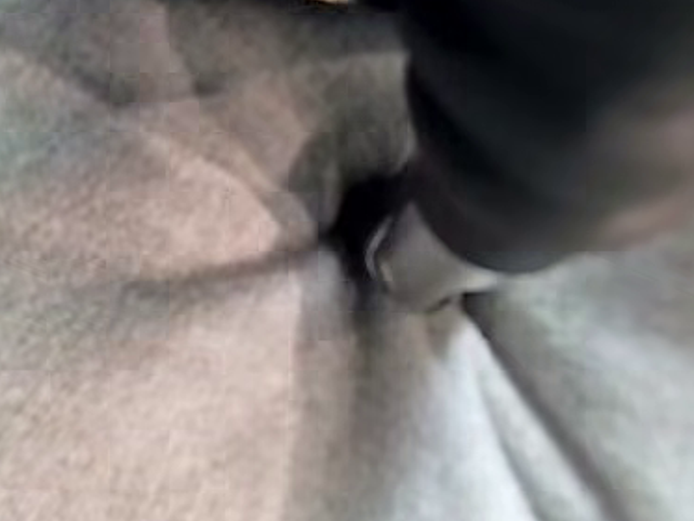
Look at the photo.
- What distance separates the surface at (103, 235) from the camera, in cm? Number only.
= 7.3
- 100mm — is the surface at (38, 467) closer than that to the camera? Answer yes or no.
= Yes.
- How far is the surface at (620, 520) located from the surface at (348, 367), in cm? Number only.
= 4.8
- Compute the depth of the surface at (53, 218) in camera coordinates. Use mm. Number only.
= 71
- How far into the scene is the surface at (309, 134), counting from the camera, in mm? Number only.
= 83
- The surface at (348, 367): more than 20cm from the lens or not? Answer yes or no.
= No.
